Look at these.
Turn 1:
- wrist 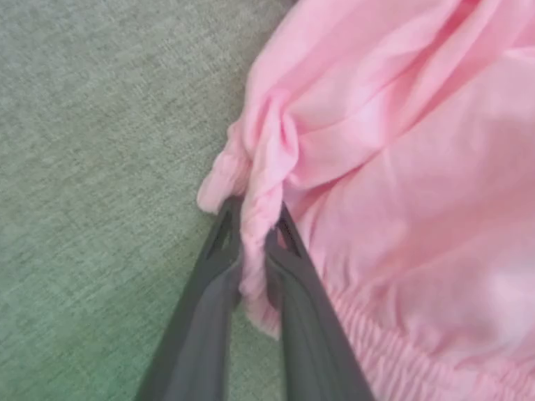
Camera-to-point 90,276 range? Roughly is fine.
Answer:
Around 0.08 m.
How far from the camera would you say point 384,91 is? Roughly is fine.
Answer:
Estimated at 0.11 m.
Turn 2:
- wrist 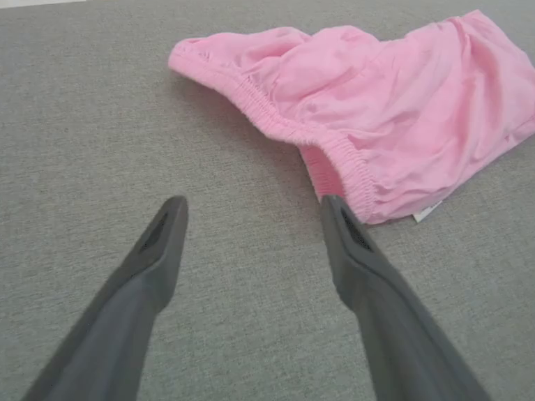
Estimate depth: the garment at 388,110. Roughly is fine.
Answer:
Maybe 0.21 m.
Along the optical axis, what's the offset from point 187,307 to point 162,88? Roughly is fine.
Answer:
Something like 0.08 m.
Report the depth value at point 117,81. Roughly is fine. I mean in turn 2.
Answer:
I'd say 0.24 m.
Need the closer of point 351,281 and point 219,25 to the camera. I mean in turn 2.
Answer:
Point 351,281 sits closer.
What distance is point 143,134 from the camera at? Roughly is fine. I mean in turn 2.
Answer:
Close to 0.22 m.
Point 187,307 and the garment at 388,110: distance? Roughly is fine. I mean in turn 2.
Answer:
It comes to 0.16 m.
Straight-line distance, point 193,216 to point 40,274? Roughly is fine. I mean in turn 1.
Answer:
Around 0.04 m.
